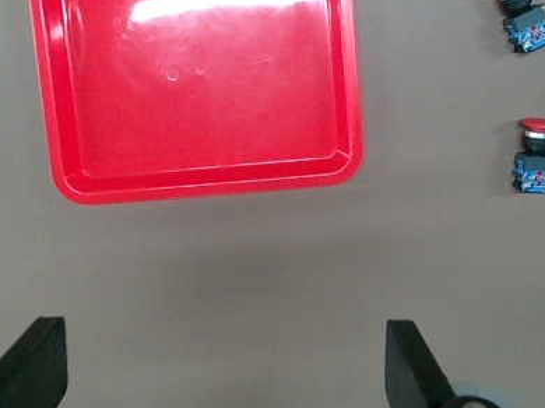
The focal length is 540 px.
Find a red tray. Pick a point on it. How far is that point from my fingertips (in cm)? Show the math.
Where the fingertips would meet: pixel (227, 331), depth ≈ 16.4 cm
Red tray: pixel (196, 60), depth ≈ 58.7 cm
Ahead = object depth - fingertip depth = 58.7 - 16.4 = 42.3 cm
Right of the fingertips ≈ -6.0 cm
Down from the fingertips ≈ -13.3 cm
Distance = √(ahead² + right² + down²) = √(42.3² + (-6.0)² + (-13.3)²) = 44.7 cm
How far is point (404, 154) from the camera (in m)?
0.595
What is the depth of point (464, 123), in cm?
59.1
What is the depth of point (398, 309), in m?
0.612
